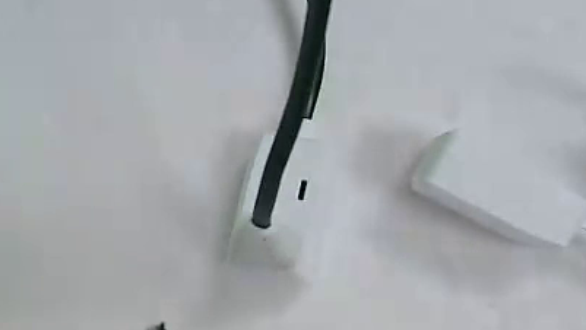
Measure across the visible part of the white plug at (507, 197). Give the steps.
True size ≈ 2.4 cm
Endpoints: (491, 230), (525, 163)
Size in the image = √((525 - 491)² + (230 - 163)²) = 75 px
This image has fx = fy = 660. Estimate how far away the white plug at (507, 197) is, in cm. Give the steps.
Distance from the camera = focal length · true size / size in the image = 660 · 2.4 / 75 = 21.1 cm
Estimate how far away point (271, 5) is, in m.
0.24
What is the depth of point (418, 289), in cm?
23.0
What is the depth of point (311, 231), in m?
0.24
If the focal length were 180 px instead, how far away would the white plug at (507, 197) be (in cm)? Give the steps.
Distance from the camera = focal length · true size / size in the image = 180 · 2.4 / 75 = 5.8 cm
